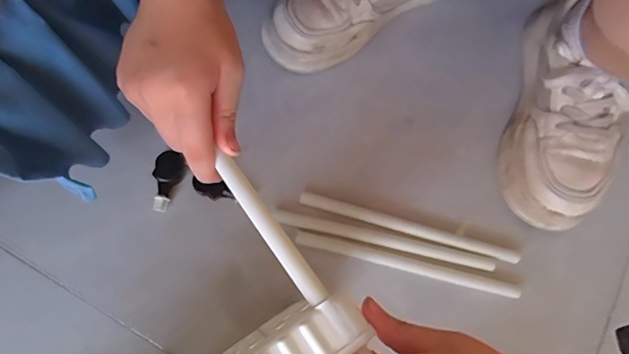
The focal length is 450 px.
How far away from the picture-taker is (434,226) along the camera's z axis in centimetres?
48.4

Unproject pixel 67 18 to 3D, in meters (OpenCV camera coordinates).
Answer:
(-0.203, -0.131, 0.349)

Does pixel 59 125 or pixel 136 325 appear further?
pixel 136 325

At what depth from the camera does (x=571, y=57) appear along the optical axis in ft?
1.494

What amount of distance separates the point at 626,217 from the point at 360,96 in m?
0.315

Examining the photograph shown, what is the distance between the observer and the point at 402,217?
485mm

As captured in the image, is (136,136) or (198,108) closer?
(198,108)

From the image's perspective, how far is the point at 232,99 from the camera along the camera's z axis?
29.0cm

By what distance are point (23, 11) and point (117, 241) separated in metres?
0.229

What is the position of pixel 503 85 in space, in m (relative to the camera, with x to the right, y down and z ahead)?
(0.222, -0.109, 0.571)

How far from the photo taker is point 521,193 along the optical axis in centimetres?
47.3

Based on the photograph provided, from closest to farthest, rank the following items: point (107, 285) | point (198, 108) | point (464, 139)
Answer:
point (198, 108) < point (107, 285) < point (464, 139)

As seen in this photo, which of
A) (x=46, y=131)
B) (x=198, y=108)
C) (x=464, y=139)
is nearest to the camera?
(x=198, y=108)

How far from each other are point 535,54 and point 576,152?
0.128 meters

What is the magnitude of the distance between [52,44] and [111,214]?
6.96 inches

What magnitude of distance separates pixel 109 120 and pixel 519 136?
0.418m

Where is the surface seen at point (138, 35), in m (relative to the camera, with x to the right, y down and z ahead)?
(-0.114, -0.091, 0.278)

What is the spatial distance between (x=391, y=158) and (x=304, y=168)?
9.6 centimetres

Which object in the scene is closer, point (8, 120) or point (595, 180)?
point (8, 120)

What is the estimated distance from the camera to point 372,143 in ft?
1.658

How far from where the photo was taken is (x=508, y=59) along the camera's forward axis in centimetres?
57.6

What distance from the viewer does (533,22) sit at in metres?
0.558

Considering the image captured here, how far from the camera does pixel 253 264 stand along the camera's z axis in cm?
46.2
